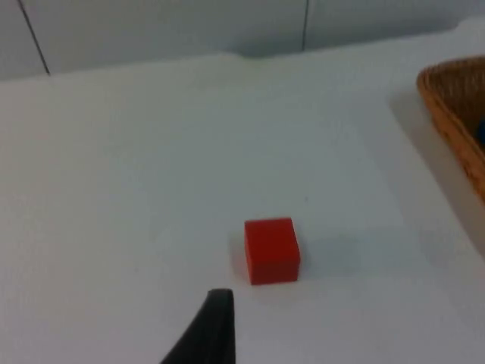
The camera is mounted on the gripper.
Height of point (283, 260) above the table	4.6 cm
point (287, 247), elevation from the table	4.9 cm
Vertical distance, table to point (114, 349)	0.0 cm
